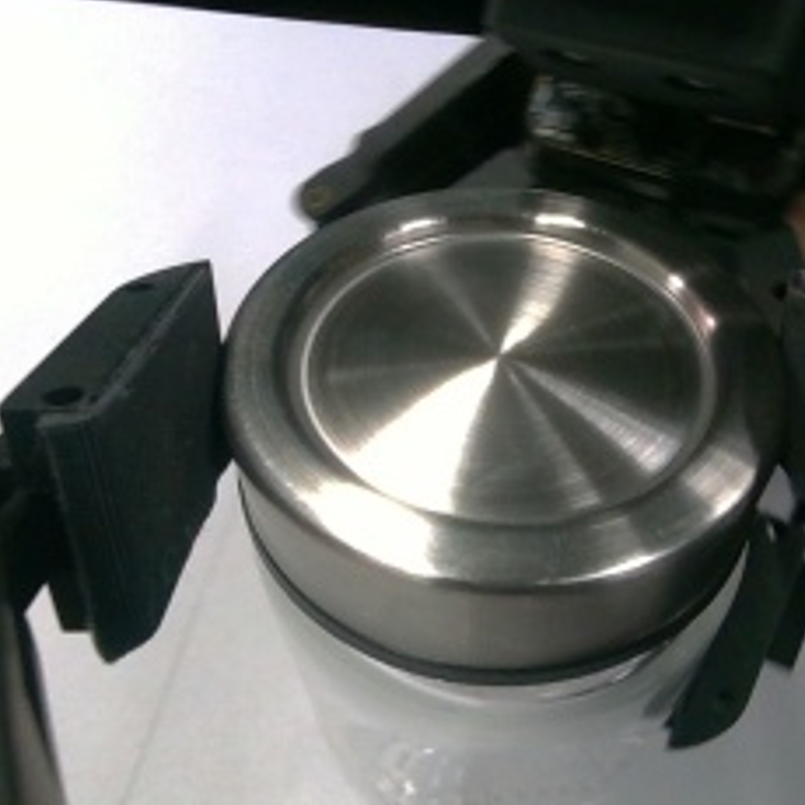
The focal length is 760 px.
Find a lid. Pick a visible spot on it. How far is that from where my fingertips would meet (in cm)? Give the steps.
Where the fingertips would meet: at (485, 352), depth ≈ 10.8 cm
Lid: at (505, 372), depth ≈ 10.7 cm
Forward = object depth - fingertip depth = 10.7 - 10.8 = -0.1 cm
Right of the fingertips ≈ 0.3 cm
Down from the fingertips ≈ 0.3 cm
Distance = √(forward² + right² + down²) = √((-0.1)² + 0.3² + 0.3²) = 0.4 cm
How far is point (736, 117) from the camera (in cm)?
11.9
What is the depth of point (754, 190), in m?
0.130
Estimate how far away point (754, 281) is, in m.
0.131
